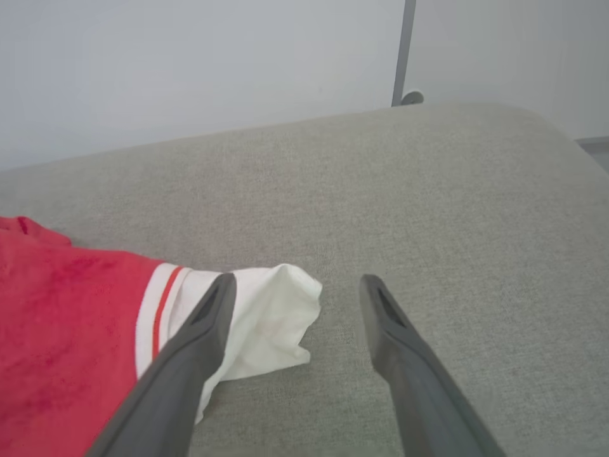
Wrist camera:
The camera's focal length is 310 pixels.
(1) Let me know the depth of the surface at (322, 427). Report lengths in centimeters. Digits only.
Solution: 17.0
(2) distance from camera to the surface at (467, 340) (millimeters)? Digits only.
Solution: 192
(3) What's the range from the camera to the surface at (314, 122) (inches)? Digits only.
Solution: 14.5
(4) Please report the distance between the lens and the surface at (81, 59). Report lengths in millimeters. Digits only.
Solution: 423
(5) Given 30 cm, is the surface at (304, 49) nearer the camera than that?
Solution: No.
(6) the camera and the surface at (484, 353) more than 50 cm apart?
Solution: No.
